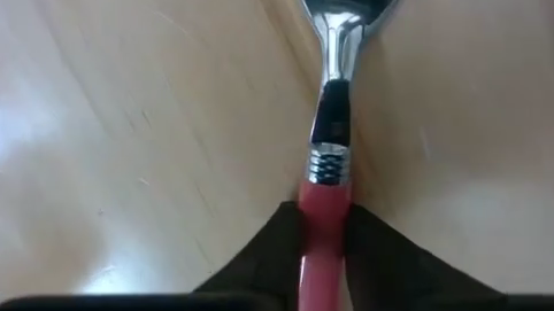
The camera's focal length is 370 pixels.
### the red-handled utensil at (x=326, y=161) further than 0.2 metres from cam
no

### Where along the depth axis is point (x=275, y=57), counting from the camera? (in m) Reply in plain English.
The depth is 0.08 metres.

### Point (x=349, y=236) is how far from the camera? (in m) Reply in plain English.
Roughly 0.09 metres from the viewpoint.

